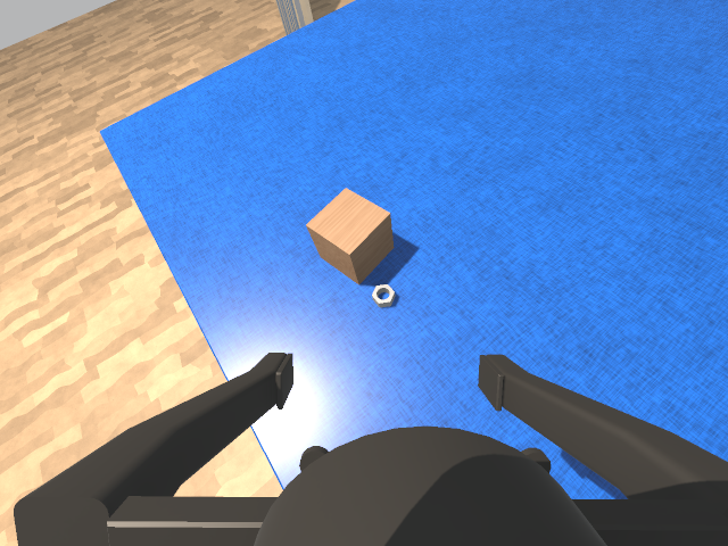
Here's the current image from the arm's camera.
What's the distance to the nut seen at 381,290 from the camera position in inches? Number only.
Answer: 12.8
what's the real distance the cube seen at 352,234 to the nut seen at 381,290
In inches, please. Number only.
Answer: 2.5
Of the two, pixel 243,208 and the cube seen at 352,234, which one is farther back?
Answer: pixel 243,208
What distance is pixel 140,198 from the camera at in inches? Number only.
Answer: 17.7
Distance of pixel 233,331 from the lens in inches? Number only.
Answer: 13.0
130 inches: is pixel 288,2 farther than that from the camera? Write 1 for yes and 0 for no.
Answer: 0
